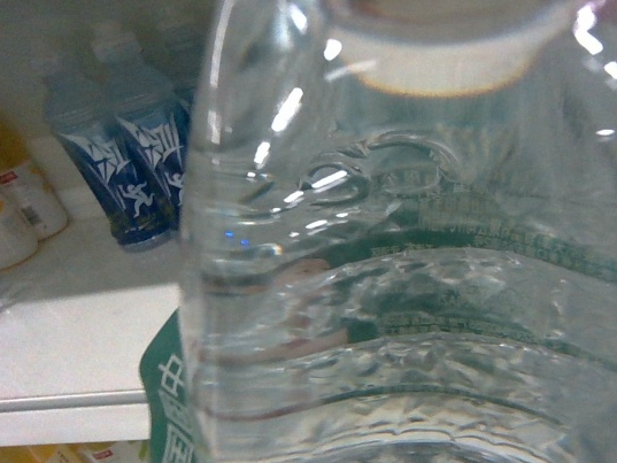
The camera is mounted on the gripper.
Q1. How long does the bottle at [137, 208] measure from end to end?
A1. 23.2 cm.

